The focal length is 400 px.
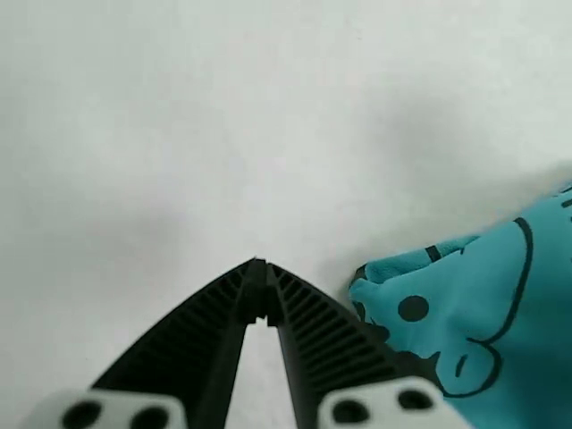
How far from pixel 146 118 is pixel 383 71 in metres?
0.111

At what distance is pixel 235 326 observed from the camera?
105mm

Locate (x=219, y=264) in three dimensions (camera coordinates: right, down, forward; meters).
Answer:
(-0.031, 0.023, 0.190)

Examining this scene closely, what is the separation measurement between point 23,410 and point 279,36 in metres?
0.216

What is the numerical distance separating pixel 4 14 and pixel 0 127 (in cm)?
5.3

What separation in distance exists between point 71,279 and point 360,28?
0.581ft

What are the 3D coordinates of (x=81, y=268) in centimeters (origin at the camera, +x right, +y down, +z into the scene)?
(-9.6, 2.6, 19.1)

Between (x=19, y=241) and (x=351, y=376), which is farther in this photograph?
(x=19, y=241)

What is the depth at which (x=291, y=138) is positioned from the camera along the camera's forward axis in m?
0.187

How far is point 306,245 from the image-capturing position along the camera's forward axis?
189mm

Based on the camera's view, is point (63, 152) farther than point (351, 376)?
Yes

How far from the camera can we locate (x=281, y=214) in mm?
188

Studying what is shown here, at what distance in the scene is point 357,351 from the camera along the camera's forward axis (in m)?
0.090

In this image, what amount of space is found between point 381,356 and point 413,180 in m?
0.115

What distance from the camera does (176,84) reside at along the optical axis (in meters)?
0.187

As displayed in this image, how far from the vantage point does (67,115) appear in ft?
0.617

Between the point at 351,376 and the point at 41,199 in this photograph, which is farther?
the point at 41,199

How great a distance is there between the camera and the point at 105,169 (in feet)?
0.619

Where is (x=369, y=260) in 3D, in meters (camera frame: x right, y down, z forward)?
(0.039, 0.022, 0.189)

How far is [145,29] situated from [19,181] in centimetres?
9.2

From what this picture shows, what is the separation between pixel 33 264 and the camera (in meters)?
0.191
